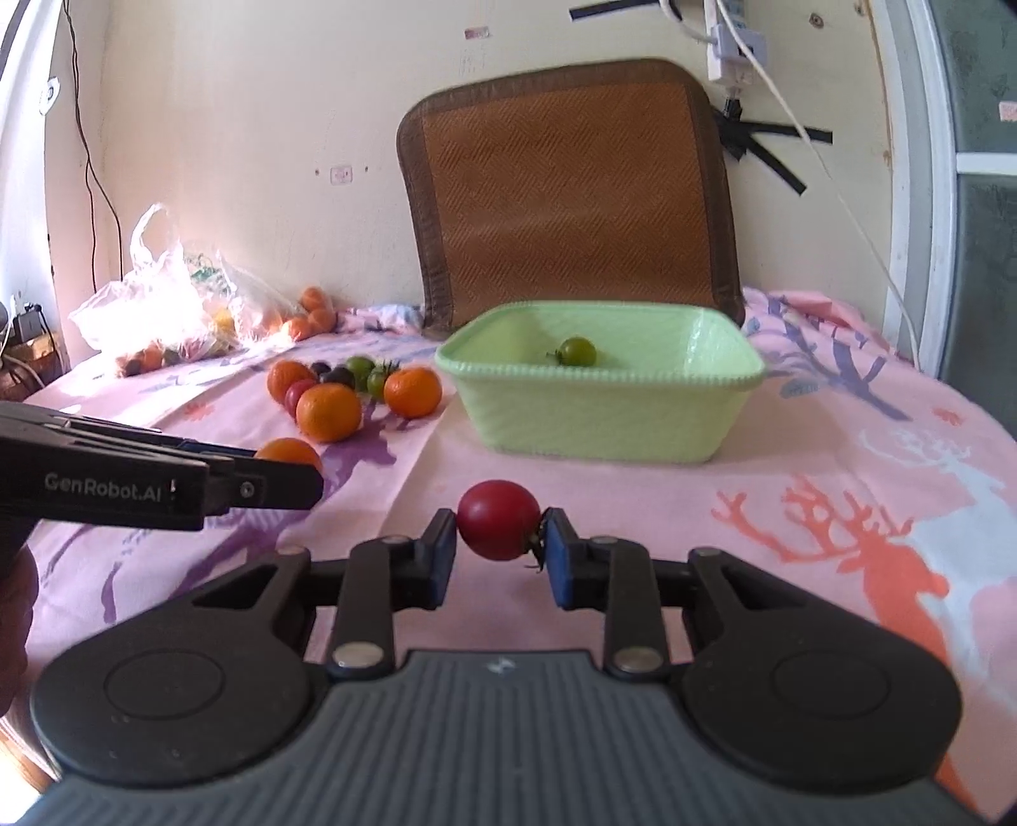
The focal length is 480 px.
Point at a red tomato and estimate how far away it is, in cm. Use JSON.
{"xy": [499, 528], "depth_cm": 13.2}
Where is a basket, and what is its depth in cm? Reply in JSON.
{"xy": [611, 420], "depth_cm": 21.2}
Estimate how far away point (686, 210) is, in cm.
46.7
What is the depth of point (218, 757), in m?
0.033
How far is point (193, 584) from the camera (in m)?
0.157
